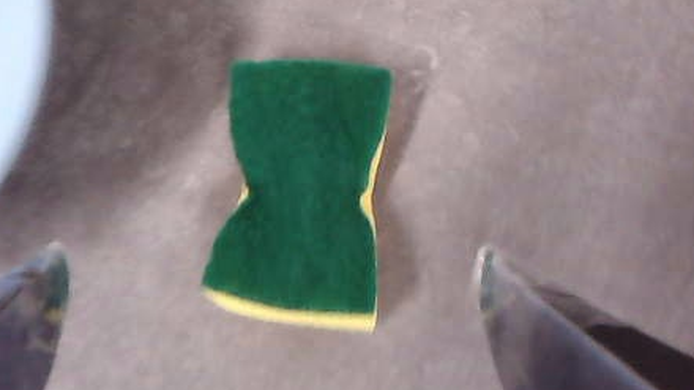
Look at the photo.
Is the gripper's aim off the sponge near [292, 258] by no more than 35 mm? Reply YES or NO.
NO
How far does the hand need to go straight ahead to be even with the sponge near [292, 258]? Tell me briefly.
Still 117 mm.
